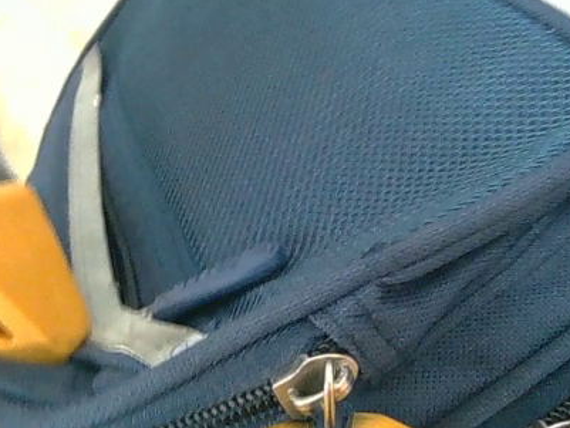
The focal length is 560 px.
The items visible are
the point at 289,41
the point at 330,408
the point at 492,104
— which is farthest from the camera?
the point at 289,41

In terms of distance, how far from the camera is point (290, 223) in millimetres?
125

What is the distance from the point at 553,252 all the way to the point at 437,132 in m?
0.034

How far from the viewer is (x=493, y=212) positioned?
0.305 ft

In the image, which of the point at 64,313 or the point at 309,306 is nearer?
the point at 309,306

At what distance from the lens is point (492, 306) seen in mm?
102

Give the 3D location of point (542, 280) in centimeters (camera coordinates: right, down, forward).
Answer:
(4.9, 1.3, 10.1)

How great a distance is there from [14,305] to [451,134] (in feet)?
0.302

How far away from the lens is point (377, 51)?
13.9 cm

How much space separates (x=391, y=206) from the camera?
11.1cm

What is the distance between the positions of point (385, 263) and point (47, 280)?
0.074 metres

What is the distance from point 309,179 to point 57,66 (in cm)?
42.2

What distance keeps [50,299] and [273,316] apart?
54 millimetres

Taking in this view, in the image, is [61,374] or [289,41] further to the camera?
[289,41]

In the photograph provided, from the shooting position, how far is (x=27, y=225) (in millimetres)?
124

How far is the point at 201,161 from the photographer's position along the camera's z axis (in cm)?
15.5

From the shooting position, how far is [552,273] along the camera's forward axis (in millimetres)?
101

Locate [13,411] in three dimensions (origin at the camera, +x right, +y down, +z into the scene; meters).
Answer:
(-0.048, 0.035, 0.100)

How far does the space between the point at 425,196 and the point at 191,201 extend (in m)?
0.067

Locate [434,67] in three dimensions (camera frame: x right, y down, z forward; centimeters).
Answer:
(3.4, -3.3, 12.6)

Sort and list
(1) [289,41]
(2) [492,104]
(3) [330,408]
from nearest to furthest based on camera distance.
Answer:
(3) [330,408] < (2) [492,104] < (1) [289,41]

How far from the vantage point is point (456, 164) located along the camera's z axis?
0.108 m
